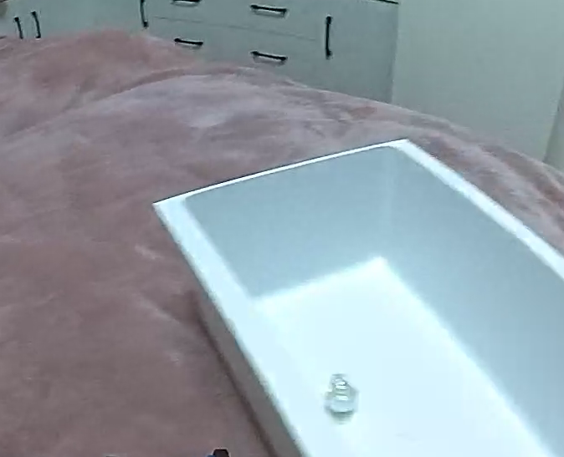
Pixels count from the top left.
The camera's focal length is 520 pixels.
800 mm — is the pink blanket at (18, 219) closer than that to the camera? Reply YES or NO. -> YES
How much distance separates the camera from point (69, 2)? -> Relative to the camera, point (69, 2) sits at a depth of 1878 mm.
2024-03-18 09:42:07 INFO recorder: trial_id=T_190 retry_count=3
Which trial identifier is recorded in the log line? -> The recorded trial identifier is T_190.
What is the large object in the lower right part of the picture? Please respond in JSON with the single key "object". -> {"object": "open white box"}
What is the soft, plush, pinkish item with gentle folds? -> A blanket
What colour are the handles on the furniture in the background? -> The handles are black.
